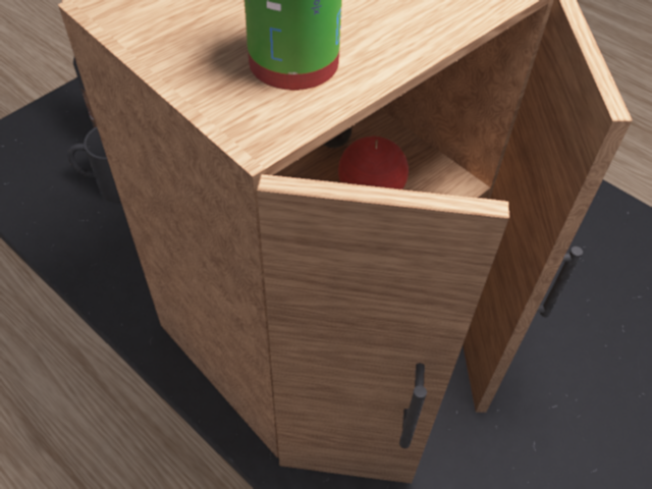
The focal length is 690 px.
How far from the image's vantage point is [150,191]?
0.649 meters

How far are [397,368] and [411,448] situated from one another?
0.183 meters

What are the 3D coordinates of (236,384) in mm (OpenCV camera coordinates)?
(-105, 164, 808)

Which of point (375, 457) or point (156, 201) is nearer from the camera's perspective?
point (156, 201)

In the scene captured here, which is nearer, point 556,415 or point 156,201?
point 156,201

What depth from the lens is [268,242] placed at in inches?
19.24

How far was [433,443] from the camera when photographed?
0.870 metres

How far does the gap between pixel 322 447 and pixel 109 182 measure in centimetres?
54.1

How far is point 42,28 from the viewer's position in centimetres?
251.5

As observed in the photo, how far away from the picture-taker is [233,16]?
21.98 inches

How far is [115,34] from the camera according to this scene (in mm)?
541

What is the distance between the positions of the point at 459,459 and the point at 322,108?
1.783 feet

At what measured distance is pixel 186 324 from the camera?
83.7cm

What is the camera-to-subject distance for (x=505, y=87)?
688mm

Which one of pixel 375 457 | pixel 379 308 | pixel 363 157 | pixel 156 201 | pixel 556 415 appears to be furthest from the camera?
pixel 556 415

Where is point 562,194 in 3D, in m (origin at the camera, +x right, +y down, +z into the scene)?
(0.203, -0.043, 0.589)

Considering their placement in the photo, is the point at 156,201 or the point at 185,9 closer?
the point at 185,9

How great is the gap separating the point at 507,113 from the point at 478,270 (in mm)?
281

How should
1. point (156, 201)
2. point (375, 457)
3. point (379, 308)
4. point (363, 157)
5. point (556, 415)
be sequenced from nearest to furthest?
point (379, 308), point (156, 201), point (363, 157), point (375, 457), point (556, 415)

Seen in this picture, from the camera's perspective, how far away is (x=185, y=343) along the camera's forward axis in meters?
0.904

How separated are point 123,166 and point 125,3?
165 millimetres

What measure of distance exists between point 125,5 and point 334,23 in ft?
0.641

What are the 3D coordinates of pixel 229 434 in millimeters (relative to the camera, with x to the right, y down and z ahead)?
(-122, 240, 871)
